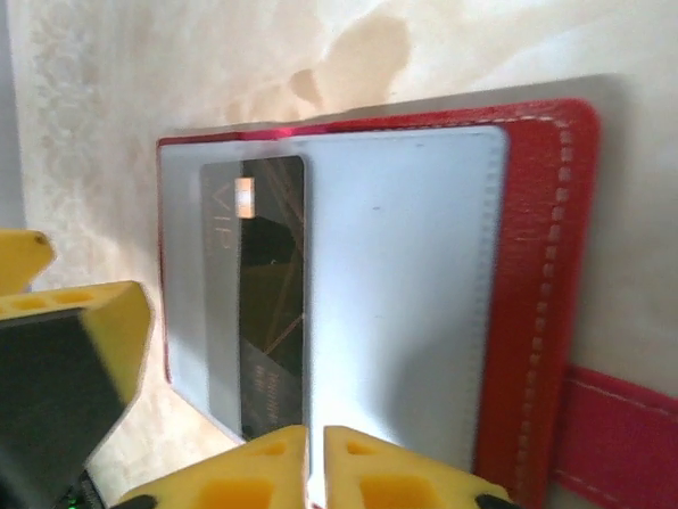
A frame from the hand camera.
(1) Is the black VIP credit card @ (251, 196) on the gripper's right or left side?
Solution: left
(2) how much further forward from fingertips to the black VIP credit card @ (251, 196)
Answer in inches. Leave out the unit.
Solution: 2.3
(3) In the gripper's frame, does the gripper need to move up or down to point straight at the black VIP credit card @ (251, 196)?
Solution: up
